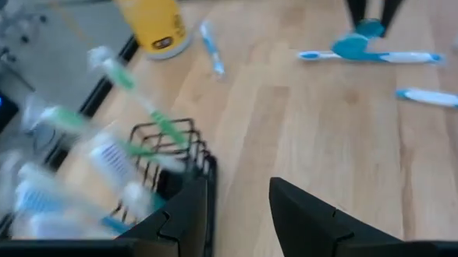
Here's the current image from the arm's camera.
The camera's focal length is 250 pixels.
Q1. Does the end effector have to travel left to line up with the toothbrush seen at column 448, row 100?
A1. no

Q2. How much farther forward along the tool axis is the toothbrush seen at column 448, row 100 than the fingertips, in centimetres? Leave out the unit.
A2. 20.7

